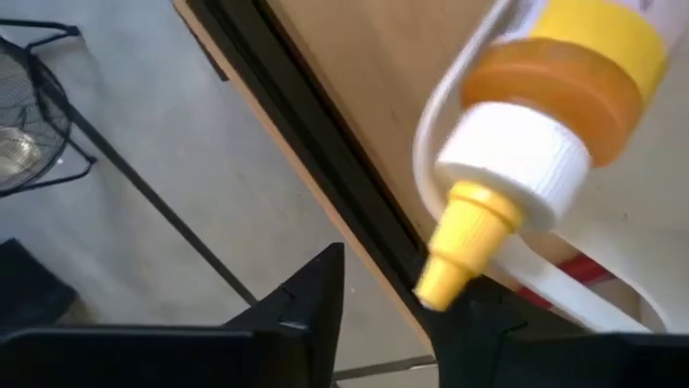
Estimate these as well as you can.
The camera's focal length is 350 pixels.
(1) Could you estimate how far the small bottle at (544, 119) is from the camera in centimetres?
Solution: approximately 6.1 cm
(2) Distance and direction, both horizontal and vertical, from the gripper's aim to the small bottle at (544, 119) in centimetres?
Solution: right by 2.5 cm / up by 4.7 cm
